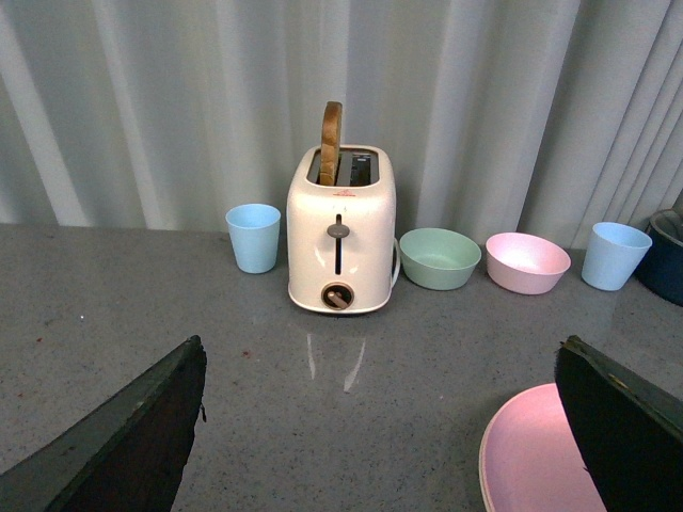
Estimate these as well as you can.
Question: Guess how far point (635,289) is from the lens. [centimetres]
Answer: Roughly 63.5 centimetres.

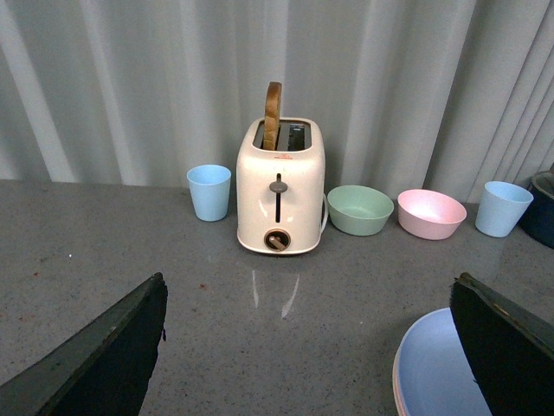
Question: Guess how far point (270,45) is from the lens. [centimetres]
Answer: Roughly 58.9 centimetres.

